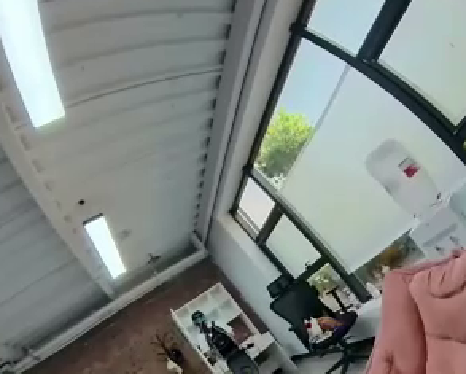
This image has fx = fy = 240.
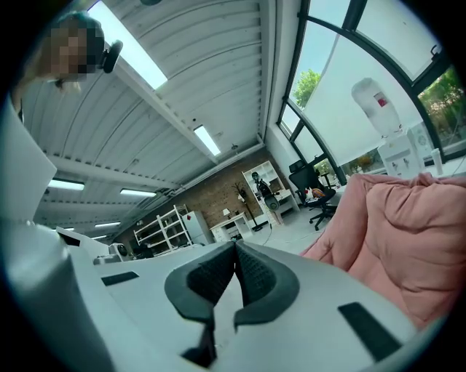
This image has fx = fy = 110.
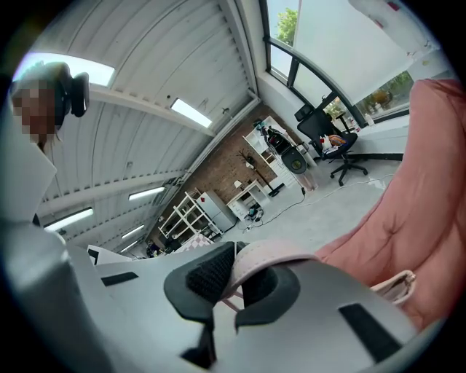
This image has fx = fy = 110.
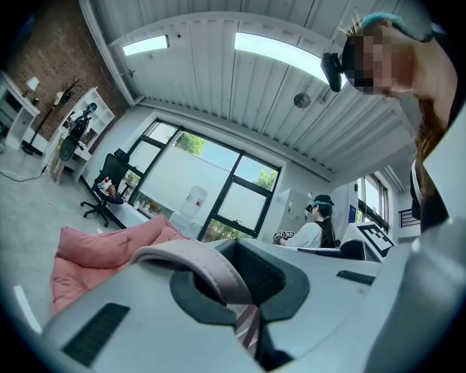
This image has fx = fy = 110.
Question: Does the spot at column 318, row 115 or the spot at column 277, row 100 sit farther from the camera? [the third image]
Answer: The spot at column 277, row 100

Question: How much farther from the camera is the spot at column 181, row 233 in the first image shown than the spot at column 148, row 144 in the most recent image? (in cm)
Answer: 171 cm

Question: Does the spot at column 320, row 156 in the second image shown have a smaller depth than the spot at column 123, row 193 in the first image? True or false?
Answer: True

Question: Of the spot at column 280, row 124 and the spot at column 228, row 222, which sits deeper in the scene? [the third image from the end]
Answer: The spot at column 228, row 222

